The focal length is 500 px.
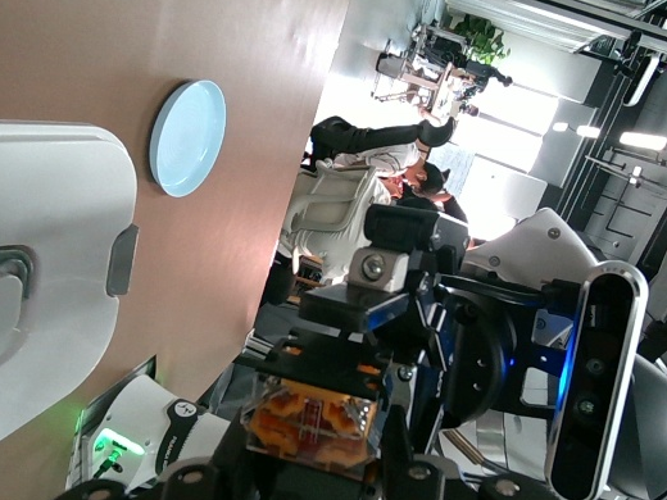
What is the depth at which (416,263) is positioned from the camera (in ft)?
0.674

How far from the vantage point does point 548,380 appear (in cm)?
24.0

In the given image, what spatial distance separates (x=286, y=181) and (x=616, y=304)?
1.209m

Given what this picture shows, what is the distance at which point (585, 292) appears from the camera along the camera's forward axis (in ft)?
0.682

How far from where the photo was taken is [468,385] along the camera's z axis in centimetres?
24.2

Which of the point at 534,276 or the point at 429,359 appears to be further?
the point at 534,276

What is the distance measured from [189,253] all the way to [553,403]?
0.809m

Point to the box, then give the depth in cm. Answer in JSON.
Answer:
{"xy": [27, 280], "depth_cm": 34.7}

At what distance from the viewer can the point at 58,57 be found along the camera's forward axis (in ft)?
1.635

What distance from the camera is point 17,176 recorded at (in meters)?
0.312

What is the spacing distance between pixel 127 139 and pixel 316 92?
766 mm

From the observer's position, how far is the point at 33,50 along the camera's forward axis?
469mm

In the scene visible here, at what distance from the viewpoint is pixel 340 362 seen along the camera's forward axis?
0.455 feet

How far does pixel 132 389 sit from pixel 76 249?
0.560 meters

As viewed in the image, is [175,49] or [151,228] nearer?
[175,49]

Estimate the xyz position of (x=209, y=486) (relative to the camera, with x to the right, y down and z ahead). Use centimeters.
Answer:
(-2.8, 5.4, 11.4)

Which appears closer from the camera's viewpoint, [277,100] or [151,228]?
[151,228]

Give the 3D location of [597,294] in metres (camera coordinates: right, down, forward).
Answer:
(0.113, 0.019, 0.207)
